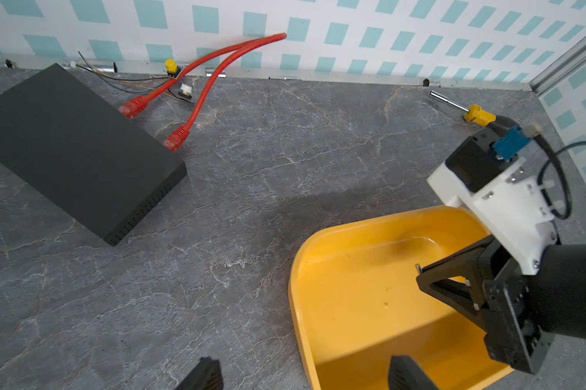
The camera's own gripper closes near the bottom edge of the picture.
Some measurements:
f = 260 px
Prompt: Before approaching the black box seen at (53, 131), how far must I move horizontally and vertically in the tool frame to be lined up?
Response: It's 0.228 m to the left and 0.052 m up.

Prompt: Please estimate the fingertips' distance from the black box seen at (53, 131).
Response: Close to 0.300 m.

